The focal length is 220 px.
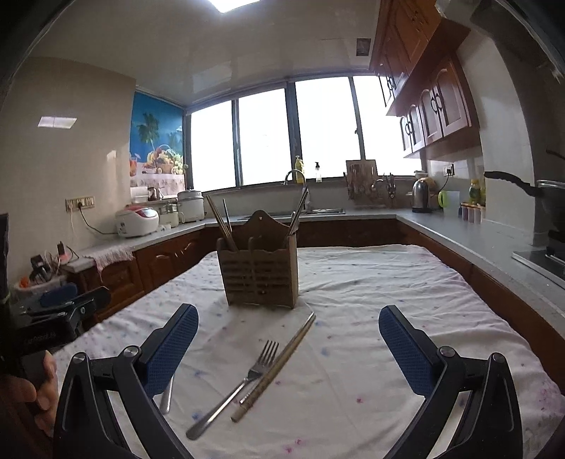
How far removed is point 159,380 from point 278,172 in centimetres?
226.4

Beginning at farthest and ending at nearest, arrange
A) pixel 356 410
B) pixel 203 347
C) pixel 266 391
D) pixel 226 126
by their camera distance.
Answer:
pixel 226 126
pixel 203 347
pixel 266 391
pixel 356 410

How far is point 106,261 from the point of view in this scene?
77.8cm

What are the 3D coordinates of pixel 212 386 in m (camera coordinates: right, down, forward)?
(-0.093, 0.179, 0.215)

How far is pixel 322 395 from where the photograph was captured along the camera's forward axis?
19.6 centimetres

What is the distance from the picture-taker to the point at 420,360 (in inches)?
2.43

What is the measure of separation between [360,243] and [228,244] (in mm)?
1149

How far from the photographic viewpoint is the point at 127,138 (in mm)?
1343

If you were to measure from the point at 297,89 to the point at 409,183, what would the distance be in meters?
1.521

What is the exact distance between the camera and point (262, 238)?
1.442ft

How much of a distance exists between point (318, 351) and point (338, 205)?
5.911 feet

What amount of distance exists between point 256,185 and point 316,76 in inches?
54.62

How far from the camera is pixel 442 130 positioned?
86.2cm

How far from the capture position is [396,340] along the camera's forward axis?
8.2cm

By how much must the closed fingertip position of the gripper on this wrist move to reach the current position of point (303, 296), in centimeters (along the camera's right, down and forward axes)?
(3.4, 8.0, 32.0)

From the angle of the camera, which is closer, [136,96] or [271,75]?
[136,96]

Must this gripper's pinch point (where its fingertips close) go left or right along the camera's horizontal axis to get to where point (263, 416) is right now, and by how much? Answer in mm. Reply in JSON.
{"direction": "left", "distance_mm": 26}

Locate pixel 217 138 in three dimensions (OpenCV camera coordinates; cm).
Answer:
(-81.3, -120.2, 225.0)

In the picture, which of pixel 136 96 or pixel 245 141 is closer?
pixel 136 96

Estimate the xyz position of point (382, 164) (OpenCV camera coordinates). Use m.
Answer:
(0.952, -0.763, 1.911)

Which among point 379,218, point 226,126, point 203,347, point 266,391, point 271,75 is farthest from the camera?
point 226,126

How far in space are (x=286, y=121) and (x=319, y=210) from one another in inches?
41.42

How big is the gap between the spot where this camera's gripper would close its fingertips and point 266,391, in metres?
0.161

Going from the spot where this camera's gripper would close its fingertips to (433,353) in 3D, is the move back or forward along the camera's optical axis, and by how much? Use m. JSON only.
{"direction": "back", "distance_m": 0.069}

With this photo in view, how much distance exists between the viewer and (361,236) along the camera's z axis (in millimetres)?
1397

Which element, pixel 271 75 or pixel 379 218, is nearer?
pixel 379 218

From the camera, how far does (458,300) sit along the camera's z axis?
316 millimetres
